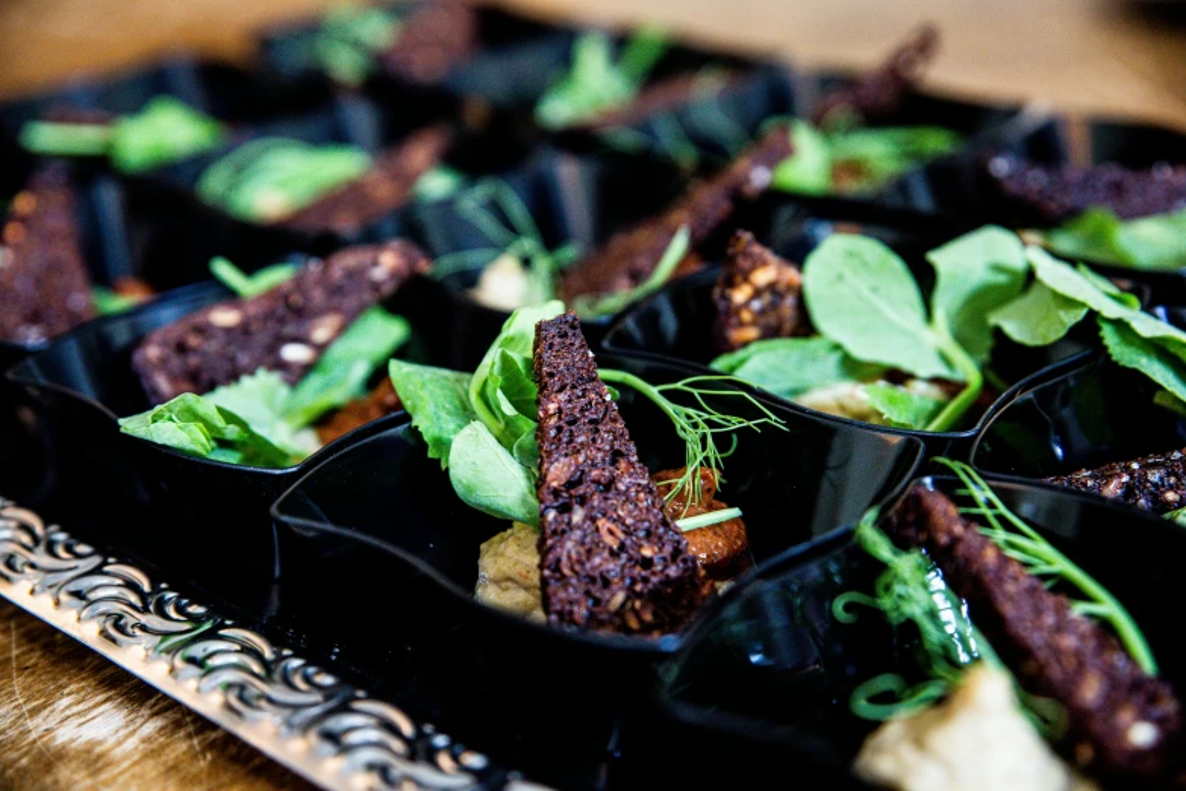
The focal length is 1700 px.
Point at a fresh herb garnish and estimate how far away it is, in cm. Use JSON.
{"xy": [509, 415], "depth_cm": 22.6}
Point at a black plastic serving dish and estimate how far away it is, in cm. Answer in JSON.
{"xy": [795, 240], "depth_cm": 28.4}
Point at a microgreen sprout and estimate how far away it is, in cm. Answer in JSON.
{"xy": [1048, 562], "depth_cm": 20.4}
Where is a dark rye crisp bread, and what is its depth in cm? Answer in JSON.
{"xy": [602, 506], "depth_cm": 20.9}
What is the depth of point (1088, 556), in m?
0.206
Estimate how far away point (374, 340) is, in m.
0.276
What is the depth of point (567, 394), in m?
0.216
